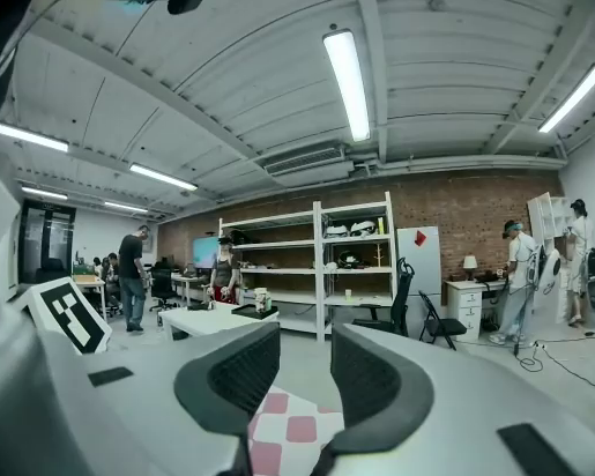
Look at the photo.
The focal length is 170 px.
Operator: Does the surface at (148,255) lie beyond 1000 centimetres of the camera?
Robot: No.
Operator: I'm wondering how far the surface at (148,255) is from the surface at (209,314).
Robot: 647 centimetres.
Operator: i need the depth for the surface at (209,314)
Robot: 129 centimetres.
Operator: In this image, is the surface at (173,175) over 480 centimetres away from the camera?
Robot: No.
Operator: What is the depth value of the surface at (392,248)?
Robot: 203 centimetres.
